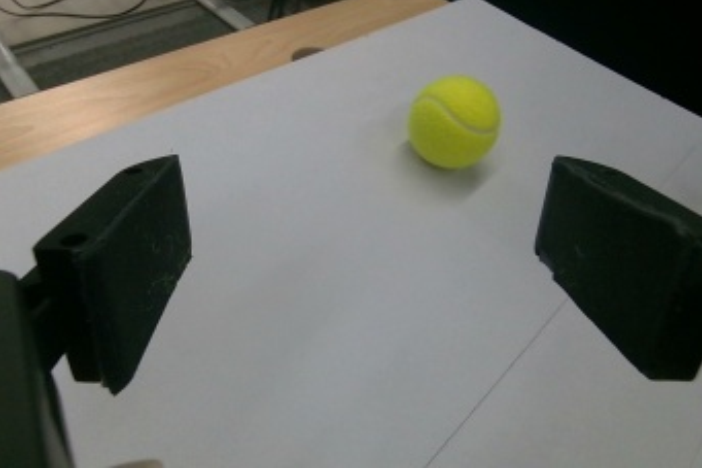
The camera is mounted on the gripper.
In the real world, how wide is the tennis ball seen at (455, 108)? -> 6.2 cm
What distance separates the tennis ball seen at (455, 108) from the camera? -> 29.9 cm
